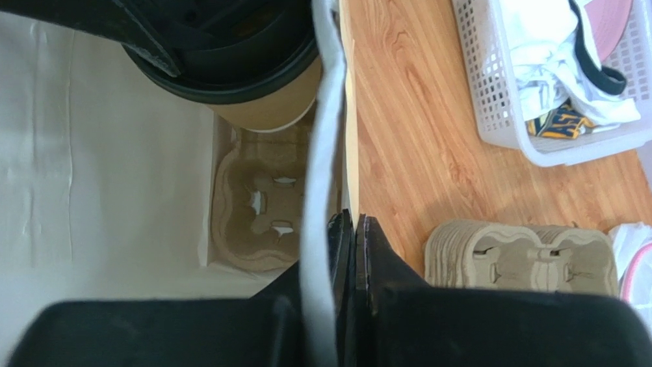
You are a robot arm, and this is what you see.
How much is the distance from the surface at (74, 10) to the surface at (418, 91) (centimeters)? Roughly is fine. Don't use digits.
Forty-four centimetres.

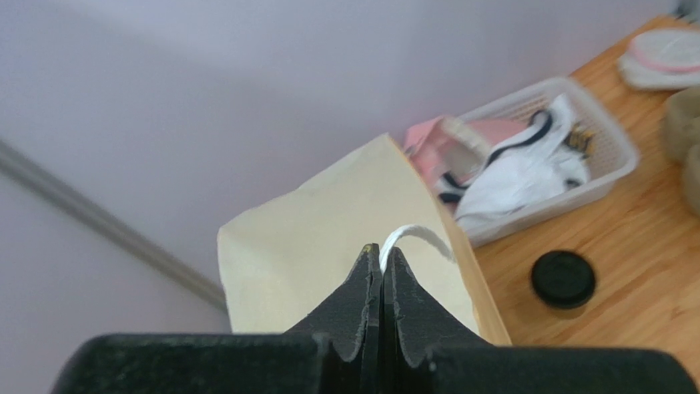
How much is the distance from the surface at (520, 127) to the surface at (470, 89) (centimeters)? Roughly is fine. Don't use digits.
Twelve centimetres.

